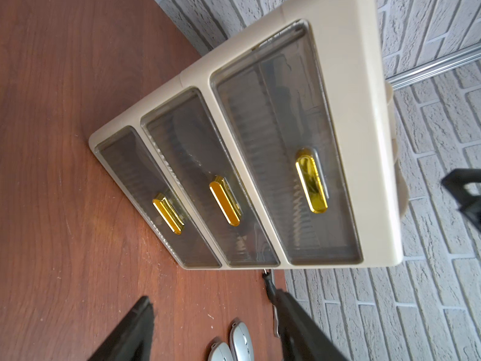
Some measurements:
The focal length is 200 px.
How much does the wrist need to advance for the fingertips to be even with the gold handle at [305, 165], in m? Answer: 0.075 metres
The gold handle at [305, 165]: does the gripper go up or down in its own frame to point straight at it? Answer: up
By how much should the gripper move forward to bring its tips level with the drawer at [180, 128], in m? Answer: 0.115 metres
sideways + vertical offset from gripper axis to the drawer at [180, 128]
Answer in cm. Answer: left 3.2 centimetres; up 4.8 centimetres
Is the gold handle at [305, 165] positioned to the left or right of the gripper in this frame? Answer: right
